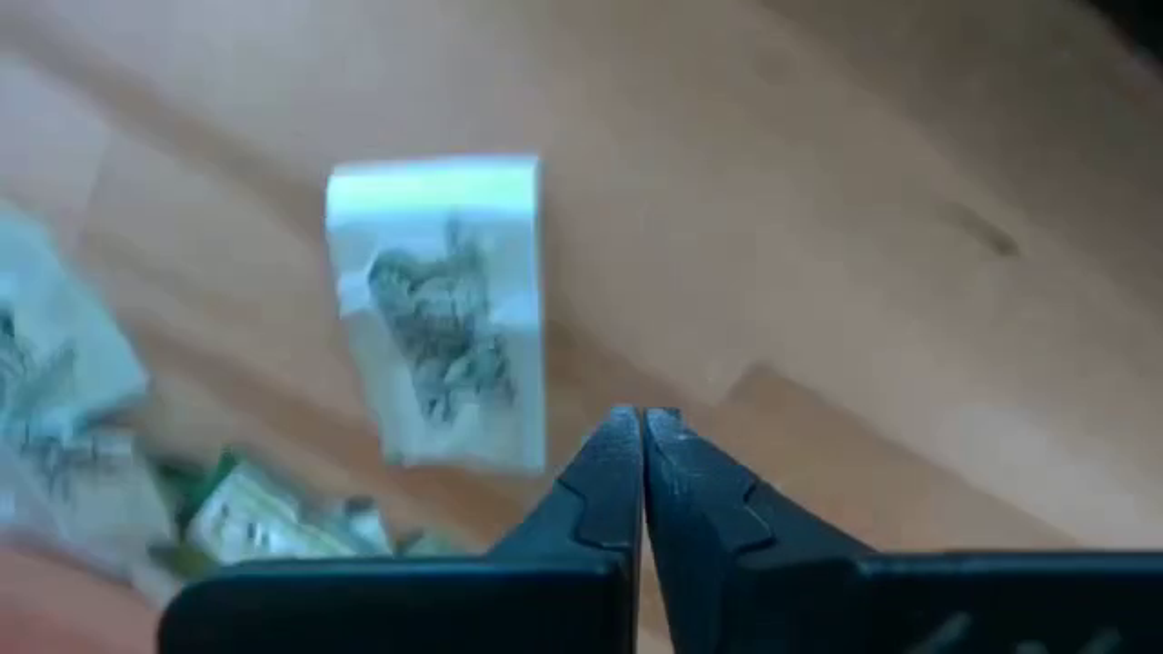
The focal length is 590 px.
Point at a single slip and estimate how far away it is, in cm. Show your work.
Location: (440, 311)
Opposite edges: (341, 319), (543, 313)
Apparent span = √((543 - 341)² + (319 - 313)²) = 202 px
Physical span ≈ 3.8 cm
Distance from the camera = focal length × physical span / apparent span = 590 × 3.8 / 202 = 11.1 cm
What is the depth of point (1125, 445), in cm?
10.9
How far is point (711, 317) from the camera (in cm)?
10.5
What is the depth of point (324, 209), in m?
0.103
